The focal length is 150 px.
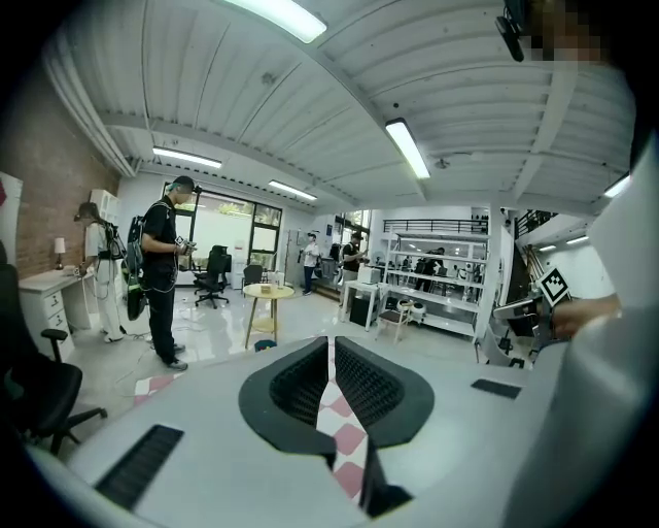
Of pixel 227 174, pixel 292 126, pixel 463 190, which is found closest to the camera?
pixel 292 126

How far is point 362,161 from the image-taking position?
2.831 metres

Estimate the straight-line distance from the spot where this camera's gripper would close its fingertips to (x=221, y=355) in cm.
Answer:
238.4

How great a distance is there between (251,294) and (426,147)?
3.447m

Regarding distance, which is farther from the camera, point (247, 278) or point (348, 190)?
point (348, 190)

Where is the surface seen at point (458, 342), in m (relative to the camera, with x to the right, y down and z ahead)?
(2.683, 1.661, 2.536)

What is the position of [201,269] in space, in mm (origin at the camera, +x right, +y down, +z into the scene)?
(-3955, 194, 4054)

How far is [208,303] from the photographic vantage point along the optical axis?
3032 millimetres

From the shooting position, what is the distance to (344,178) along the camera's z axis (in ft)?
12.245

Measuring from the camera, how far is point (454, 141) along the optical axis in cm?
168.2

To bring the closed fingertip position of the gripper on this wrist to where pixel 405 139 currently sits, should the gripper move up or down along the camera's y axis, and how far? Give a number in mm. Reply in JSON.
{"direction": "up", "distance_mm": 1569}

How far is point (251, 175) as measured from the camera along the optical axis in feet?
12.698

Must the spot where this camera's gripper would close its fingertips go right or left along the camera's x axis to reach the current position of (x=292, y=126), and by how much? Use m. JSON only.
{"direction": "left", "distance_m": 0.595}

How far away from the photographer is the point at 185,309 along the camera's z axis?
245.3cm

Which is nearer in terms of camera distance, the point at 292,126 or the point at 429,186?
the point at 292,126

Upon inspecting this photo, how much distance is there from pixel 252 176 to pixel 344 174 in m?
2.648

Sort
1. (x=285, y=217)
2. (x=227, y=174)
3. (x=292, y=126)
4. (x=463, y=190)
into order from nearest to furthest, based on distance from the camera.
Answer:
(x=292, y=126)
(x=463, y=190)
(x=227, y=174)
(x=285, y=217)

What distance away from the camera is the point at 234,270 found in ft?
14.515

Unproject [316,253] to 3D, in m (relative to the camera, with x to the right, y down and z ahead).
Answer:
(-0.427, -0.325, 4.979)

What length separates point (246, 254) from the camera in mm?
5263

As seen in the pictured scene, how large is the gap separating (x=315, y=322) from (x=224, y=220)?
4.373 meters

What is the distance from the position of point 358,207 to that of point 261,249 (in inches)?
152.39

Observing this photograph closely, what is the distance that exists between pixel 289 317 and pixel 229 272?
288.9 centimetres

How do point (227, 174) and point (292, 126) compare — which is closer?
point (292, 126)

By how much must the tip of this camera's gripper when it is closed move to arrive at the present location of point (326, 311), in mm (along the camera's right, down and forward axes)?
(-85, 1159, 3713)

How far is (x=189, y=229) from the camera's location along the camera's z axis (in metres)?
3.833

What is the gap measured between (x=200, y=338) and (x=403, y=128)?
3829 mm
